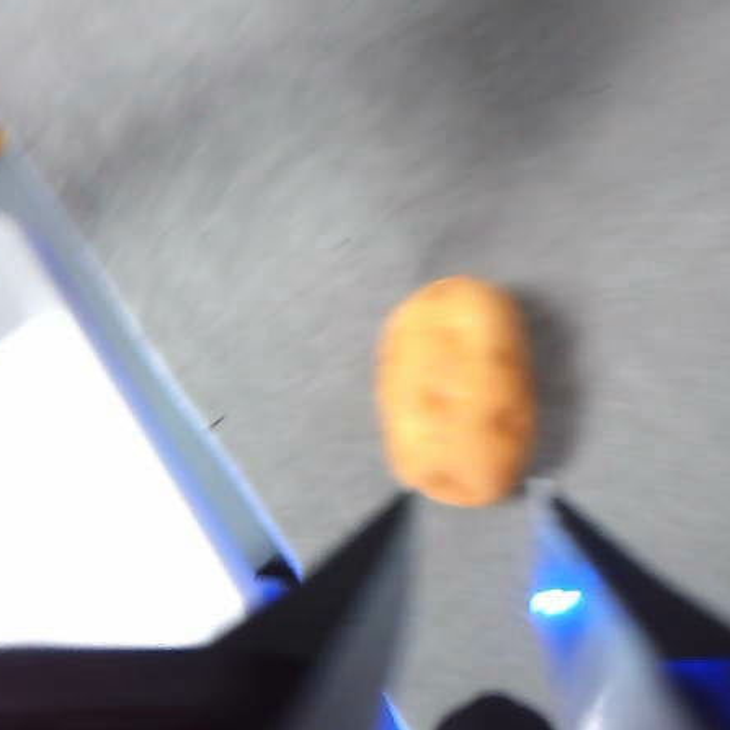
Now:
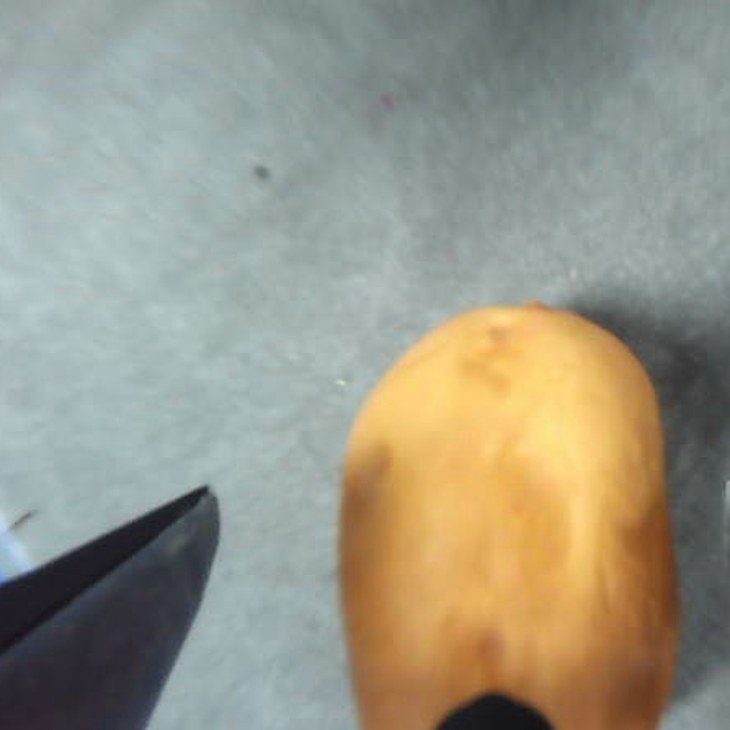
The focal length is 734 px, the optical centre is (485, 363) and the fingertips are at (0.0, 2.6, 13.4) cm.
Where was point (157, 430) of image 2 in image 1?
[287, 370]
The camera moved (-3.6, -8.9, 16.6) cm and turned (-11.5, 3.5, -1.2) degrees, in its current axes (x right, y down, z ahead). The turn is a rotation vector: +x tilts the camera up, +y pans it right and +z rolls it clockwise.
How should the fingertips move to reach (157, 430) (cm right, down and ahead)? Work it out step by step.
Match in image 1: (287, 370)
Lens distortion: small
Without the rotation = (287, 370) rotated by (11.5, -3.5, 1.2) degrees = (235, 215)
Shift in y = 215 − 430 = -215 px
Pixels from centre = 215 − 363 = -148 px
Depth = (focal length × move down − pixels from centre × move ahead) ÷ shift = (734 × (-8.9) − (-148) × 16.6) ÷ (-215) = (-6532.6 − (-2456.8)) ÷ (-215) = -4075.8 ÷ (-215) = 19.0 cm
Right of the camera = (x − centre x) × depth ÷ focal length = (157 − 485) × 19.0 ÷ 734 = -8.5 cm
Down from the camera = (y − centre y) × depth ÷ focal length = (430 − 363) × 19.0 ÷ 734 = 1.7 cm
From the fingertips = (right, down, depth) − fingertips = (-8.5, 1.7, 19.0) − (0.0, 2.6, 13.4) = (-8.5, -0.9, 5.6) cm
Between the fingers? no
